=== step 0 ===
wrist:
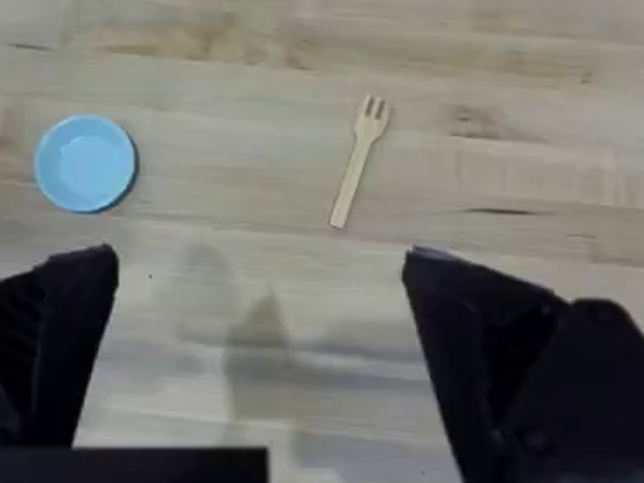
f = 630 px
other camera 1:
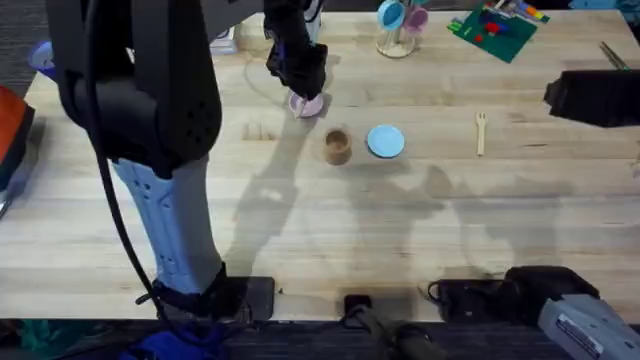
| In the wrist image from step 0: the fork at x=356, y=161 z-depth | 50 centimeters |
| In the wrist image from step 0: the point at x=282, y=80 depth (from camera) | 51 centimeters |
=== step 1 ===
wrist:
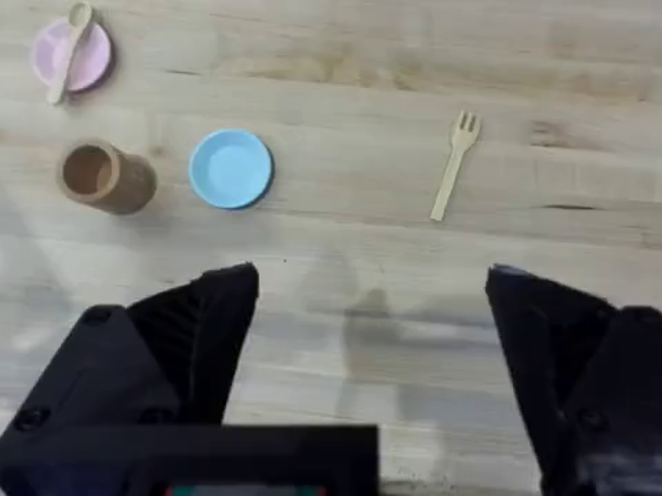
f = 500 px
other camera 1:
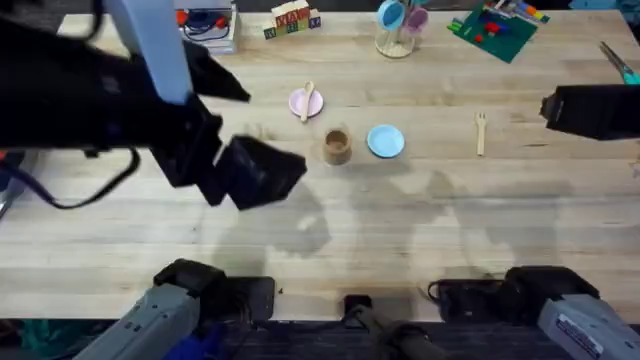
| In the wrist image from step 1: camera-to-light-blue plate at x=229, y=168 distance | 50 centimeters |
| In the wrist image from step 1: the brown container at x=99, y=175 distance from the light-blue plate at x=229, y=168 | 12 centimeters |
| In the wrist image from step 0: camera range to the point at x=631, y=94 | 53 centimeters |
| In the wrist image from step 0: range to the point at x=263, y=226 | 49 centimeters |
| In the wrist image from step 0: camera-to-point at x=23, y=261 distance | 47 centimeters |
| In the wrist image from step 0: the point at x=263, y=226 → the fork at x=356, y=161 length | 9 centimeters |
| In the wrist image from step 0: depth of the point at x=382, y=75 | 51 centimeters |
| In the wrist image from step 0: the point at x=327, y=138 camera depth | 50 centimeters |
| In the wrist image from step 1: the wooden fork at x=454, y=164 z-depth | 47 centimeters |
